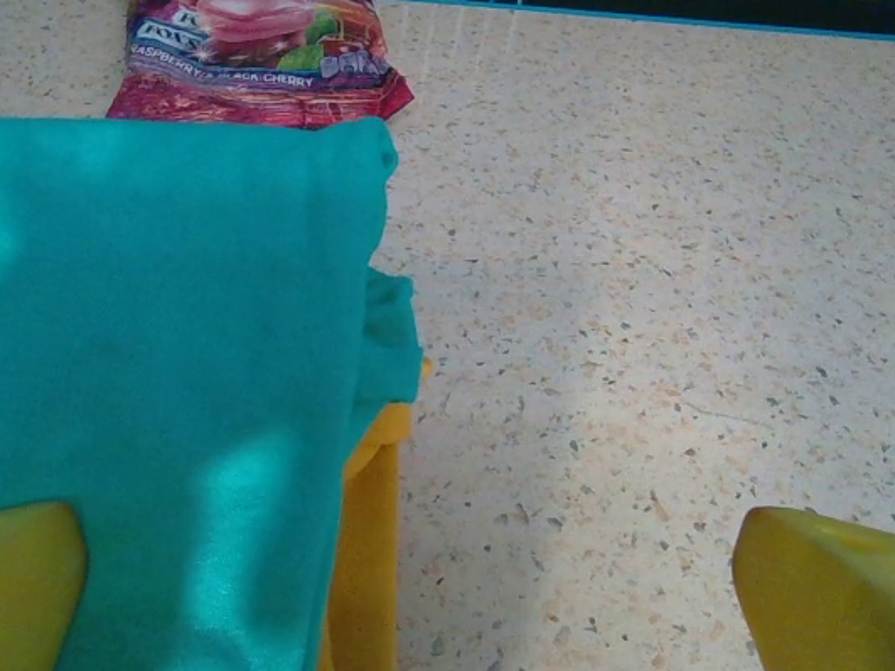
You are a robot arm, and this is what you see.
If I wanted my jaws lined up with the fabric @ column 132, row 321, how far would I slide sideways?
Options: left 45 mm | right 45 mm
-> left 45 mm
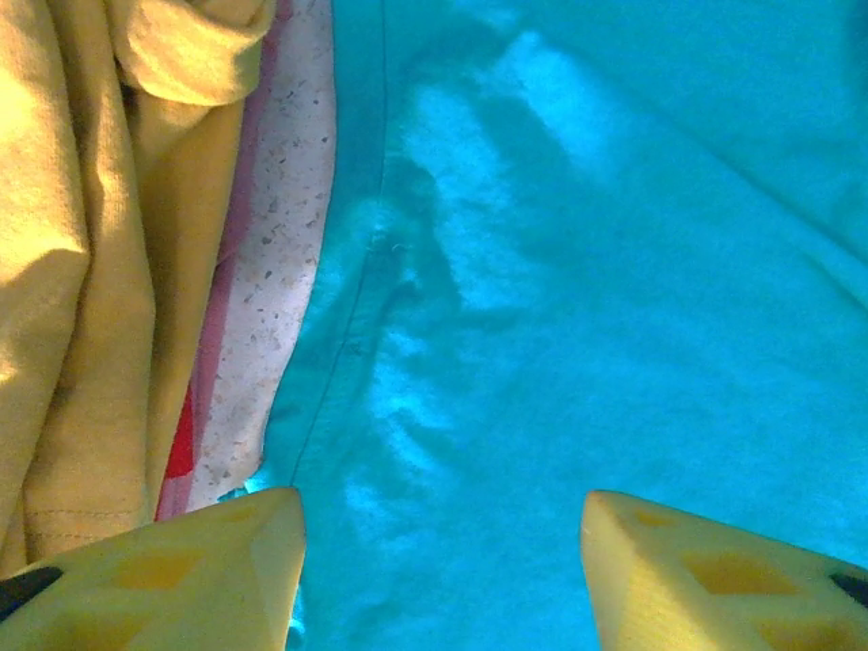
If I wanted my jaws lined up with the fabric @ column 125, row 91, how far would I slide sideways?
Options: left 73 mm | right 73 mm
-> left 73 mm
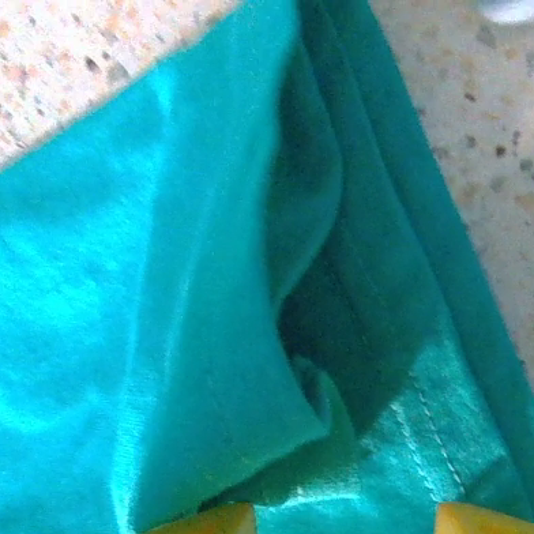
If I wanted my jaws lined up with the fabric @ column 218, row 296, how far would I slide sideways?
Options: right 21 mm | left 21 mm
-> left 21 mm
